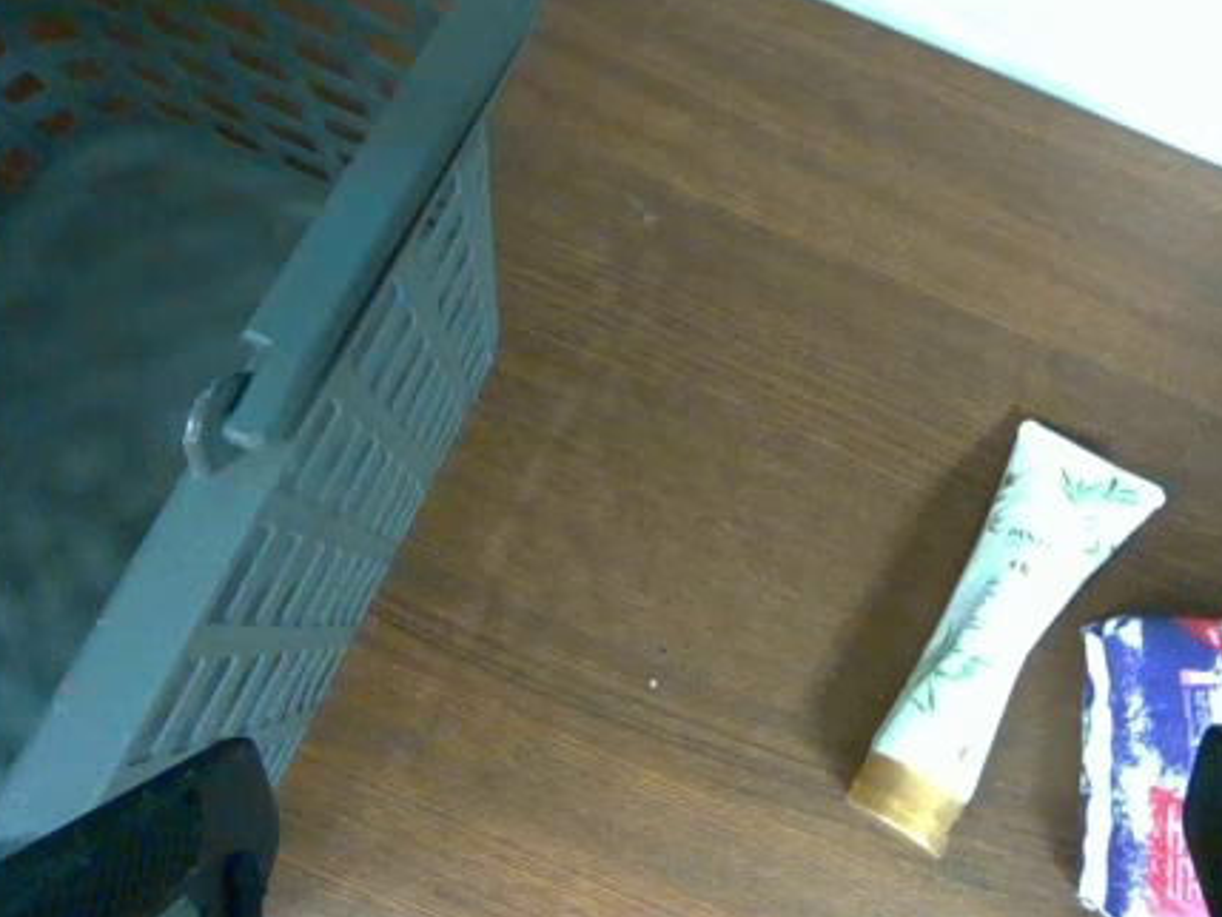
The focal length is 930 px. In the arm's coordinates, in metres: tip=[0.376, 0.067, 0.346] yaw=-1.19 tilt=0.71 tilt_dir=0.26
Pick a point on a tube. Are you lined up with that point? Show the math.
Tube: at (1072, 502)
Where the gripper would land, going straight down: (659, 712)
Gap right in the picture ≈ 0.199 m
Gap up in the picture ≈ 0.101 m
Picture right, in the arm's axes = (cos(yaw), sin(yaw)) = (cos(-1.19), sin(-1.19)) = (0.372, -0.928)
Picture up, in the arm's axes = (-sin(yaw), cos(yaw)) = (0.928, 0.372)
Move = gap right × picture right + gap up × picture up = 0.199 × (0.372, -0.928) + 0.101 × (0.928, 0.372) = (0.168, -0.147) m
Target = tip + move = (0.376, 0.067) + (0.168, -0.147) = (0.544, -0.080) m
Distance to move = √(0.168² + (-0.147)²) = 0.223 m
Lined up (within 0.02 m)? 0.223 ≥ 0.02, so no
